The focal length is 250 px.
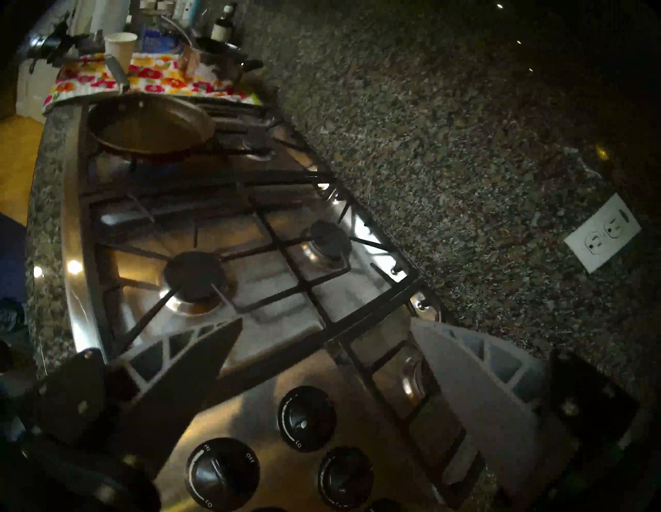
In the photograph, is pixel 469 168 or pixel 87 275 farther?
pixel 469 168

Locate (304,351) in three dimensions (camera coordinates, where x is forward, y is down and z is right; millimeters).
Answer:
(287, 114, -26)

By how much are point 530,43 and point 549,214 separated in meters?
0.278

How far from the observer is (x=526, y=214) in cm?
37.2

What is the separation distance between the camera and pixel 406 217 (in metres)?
0.537

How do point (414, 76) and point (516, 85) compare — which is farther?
point (414, 76)

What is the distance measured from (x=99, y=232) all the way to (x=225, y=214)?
163mm

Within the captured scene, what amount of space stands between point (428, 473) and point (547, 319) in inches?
12.69

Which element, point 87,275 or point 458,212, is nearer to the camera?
point 87,275

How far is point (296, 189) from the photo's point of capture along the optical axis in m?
0.490

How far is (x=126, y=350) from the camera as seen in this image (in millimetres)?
209

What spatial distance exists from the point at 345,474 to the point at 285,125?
71.4 cm

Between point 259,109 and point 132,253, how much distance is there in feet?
1.777

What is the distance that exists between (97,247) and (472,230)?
566 millimetres

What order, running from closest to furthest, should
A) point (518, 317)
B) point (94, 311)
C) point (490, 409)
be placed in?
point (490, 409), point (94, 311), point (518, 317)

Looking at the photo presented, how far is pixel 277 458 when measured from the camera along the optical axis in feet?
0.728

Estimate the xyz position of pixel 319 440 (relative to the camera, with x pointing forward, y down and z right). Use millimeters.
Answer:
(245, 198, -8)

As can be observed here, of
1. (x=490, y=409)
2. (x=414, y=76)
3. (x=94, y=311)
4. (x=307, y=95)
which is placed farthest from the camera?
(x=307, y=95)

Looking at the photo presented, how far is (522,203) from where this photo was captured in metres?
0.374

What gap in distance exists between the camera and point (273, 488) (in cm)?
20.2

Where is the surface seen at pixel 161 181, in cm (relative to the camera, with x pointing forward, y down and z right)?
(34.3, -10.6, -24.1)

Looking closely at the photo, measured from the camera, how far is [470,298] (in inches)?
18.63

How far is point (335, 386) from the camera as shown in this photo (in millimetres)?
294
